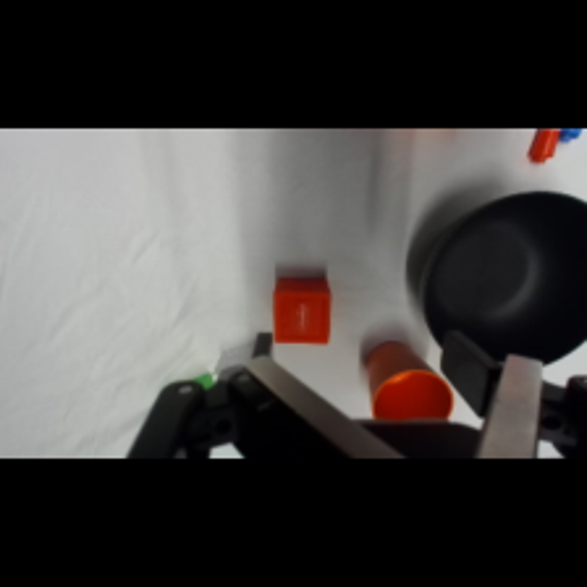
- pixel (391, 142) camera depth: 312 millimetres
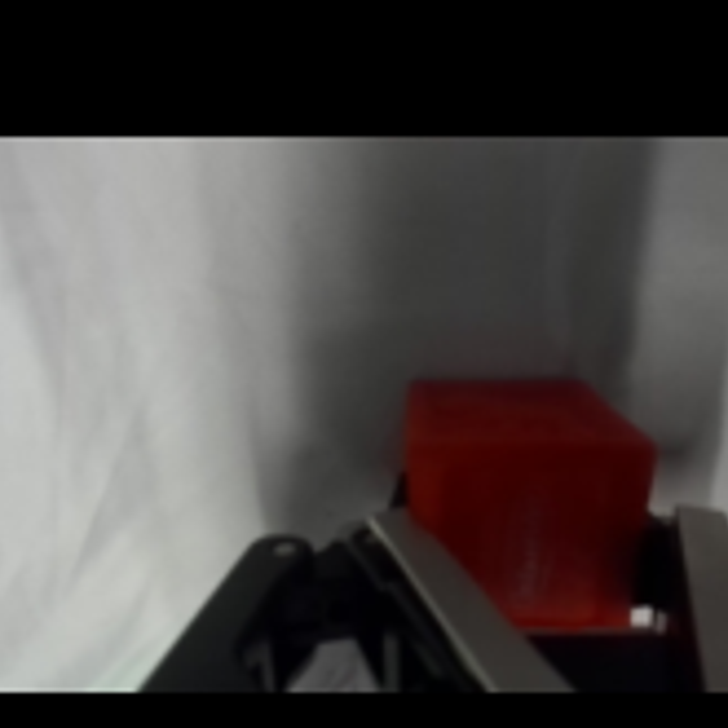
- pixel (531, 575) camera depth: 113 millimetres
